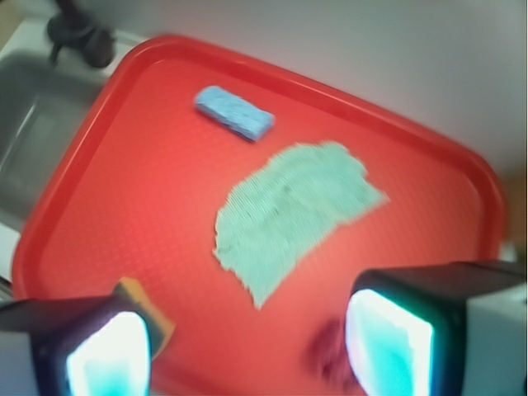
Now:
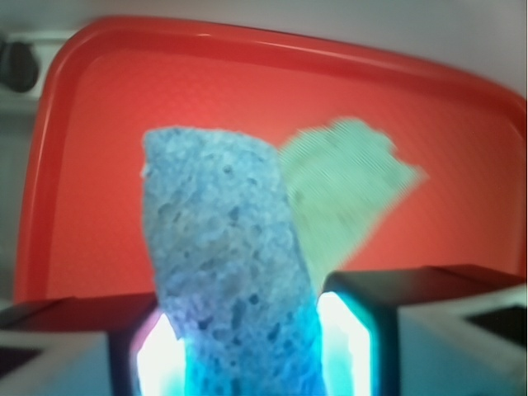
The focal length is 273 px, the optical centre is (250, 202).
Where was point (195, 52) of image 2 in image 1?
[233, 74]
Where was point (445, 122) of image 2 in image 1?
[409, 162]
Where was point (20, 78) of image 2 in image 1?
[98, 57]
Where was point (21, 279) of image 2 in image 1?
[45, 203]
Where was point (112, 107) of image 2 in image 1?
[162, 96]
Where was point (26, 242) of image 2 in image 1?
[62, 175]
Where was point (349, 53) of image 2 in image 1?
[343, 98]
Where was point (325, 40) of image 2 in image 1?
[327, 86]
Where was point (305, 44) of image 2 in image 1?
[313, 85]
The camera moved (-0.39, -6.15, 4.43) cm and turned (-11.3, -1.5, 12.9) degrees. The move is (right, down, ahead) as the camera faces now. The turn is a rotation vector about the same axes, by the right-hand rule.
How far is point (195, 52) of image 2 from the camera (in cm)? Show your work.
Match in image 1: (233, 74)
Lens distortion: small
Corrected for the turn = (233, 74) rotated by (11.3, 1.5, -12.9) degrees = (200, 9)
Shift in y = 9 − 52 = -43 px
Pixels from centre = 9 − 202 = -193 px
Depth = (focal length × move down − pixels from centre × move ahead) ÷ shift = (273 × (-6.15) − (-193) × 4.43) ÷ (-43) = (-1678.95 − (-854.99)) ÷ (-43) = -823.96 ÷ (-43) = 19.2 cm
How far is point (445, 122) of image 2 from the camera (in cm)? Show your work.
Match in image 1: (409, 162)
Lens distortion: too large to triangulate
Depth ≈ 19.2 cm
